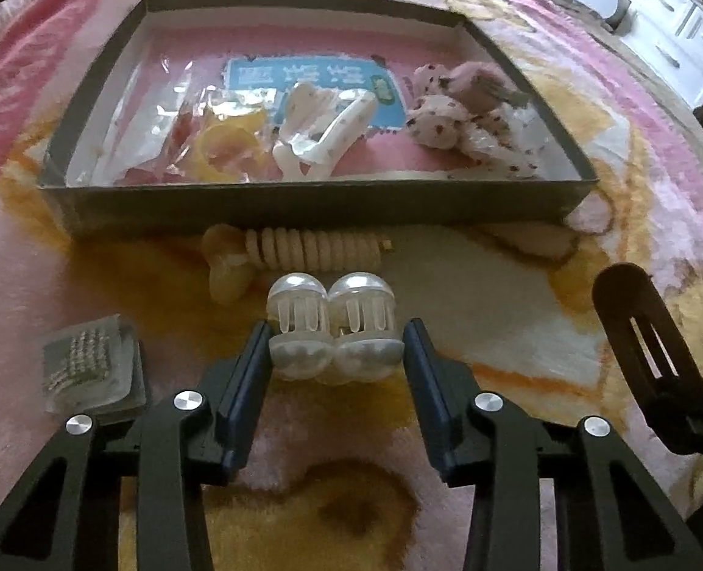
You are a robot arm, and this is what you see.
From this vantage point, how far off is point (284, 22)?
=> about 0.260 m
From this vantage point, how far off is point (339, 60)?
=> about 0.246 m
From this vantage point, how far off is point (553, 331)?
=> about 0.176 m
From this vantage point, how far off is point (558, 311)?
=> about 0.183 m
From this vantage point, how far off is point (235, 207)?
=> about 0.144 m
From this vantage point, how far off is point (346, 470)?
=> about 0.127 m
